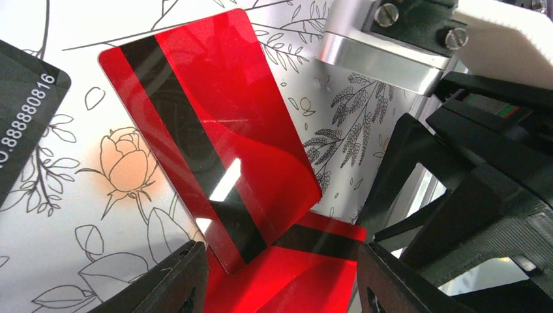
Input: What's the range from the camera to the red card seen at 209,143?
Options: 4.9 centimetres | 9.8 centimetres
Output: 9.8 centimetres
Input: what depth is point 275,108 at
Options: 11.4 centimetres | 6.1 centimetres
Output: 11.4 centimetres
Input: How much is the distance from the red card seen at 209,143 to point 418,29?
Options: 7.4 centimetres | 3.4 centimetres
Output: 7.4 centimetres
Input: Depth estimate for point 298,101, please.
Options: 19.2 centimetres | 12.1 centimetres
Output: 12.1 centimetres
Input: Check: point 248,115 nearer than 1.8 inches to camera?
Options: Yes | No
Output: No
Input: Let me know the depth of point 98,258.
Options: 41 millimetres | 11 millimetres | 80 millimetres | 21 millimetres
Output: 80 millimetres
